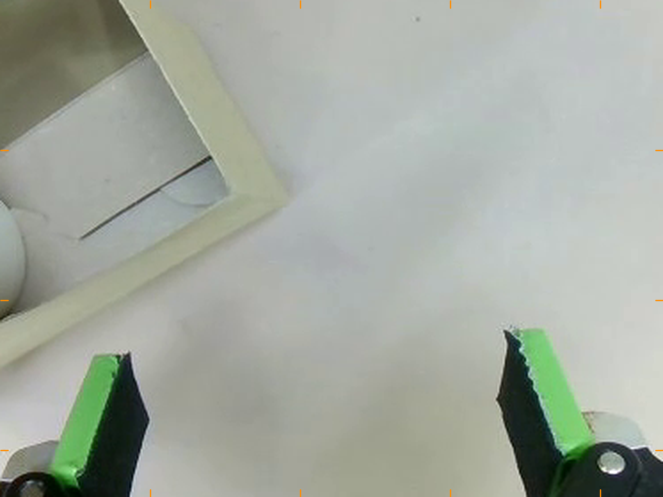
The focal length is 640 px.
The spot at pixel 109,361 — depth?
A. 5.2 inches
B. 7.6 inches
A

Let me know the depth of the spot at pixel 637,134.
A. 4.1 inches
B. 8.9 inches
B

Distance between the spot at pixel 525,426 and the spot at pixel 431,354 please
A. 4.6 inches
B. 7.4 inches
A

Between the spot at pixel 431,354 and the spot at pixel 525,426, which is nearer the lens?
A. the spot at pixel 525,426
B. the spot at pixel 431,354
A

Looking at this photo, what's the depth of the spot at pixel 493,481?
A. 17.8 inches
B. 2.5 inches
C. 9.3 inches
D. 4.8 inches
C

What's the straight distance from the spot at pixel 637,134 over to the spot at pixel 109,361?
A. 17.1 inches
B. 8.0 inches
B

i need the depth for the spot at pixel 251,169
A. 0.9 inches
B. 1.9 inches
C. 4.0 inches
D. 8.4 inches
D

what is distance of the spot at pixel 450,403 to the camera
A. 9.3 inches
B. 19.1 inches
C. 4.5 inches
A

